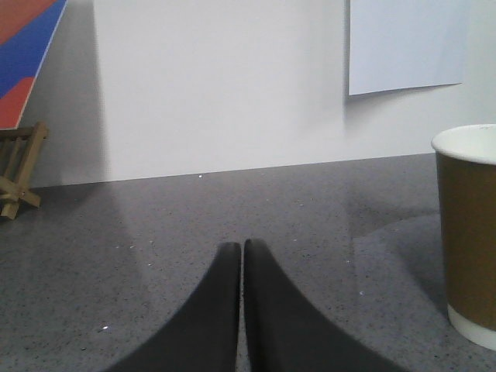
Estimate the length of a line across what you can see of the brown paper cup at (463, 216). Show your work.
True size ≈ 14.3 cm
Edge pixels: (463, 126), (463, 335)
Apparent size = 335 − 126 = 209 px
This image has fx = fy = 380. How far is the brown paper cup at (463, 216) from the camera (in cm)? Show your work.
Depth = focal length × true size ÷ apparent size = 380 × 14.3 ÷ 209 = 26.0 cm
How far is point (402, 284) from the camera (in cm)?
32.0
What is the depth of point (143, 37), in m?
0.623
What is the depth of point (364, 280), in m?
0.330
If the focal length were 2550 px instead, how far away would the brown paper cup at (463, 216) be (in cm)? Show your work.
Depth = focal length × true size ÷ apparent size = 2550 × 14.3 ÷ 209 = 174.5 cm
